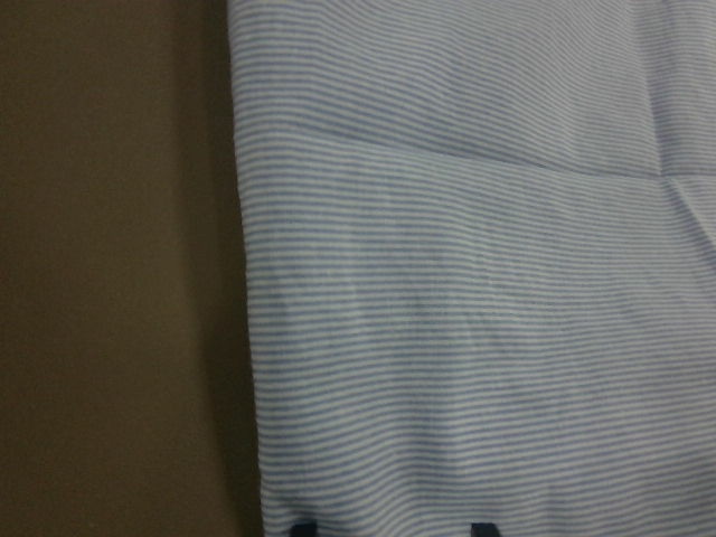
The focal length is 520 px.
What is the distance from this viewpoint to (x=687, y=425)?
0.22 m

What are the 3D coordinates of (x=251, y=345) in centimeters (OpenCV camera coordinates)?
(-3.1, 2.1, 15.0)

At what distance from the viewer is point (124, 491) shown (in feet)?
0.45

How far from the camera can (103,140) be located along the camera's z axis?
0.487 feet

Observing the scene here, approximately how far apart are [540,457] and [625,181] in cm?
13.7

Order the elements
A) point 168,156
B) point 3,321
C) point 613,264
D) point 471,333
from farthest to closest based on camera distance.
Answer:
point 613,264, point 471,333, point 168,156, point 3,321

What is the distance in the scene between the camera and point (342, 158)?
16.5 cm

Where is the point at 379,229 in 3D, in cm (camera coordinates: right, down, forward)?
(0.7, -1.3, 16.7)

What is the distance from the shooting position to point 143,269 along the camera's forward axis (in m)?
0.15

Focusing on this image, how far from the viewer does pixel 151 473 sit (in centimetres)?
14.1

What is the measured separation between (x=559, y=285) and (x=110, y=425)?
0.16 meters

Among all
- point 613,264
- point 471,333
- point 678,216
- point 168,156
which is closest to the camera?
point 168,156

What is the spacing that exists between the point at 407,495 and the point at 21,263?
12.8cm

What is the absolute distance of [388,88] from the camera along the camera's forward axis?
177mm

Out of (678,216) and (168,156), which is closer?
(168,156)

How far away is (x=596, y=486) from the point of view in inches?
7.62

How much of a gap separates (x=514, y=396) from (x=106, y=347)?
5.24 inches

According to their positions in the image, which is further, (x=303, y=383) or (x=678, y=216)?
(x=678, y=216)

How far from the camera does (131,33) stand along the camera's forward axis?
157 millimetres

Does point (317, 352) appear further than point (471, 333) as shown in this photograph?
No

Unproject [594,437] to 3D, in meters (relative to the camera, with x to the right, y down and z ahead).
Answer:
(0.090, 0.063, 0.198)

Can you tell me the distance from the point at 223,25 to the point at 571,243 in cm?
15.6

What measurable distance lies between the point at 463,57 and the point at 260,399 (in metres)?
0.15
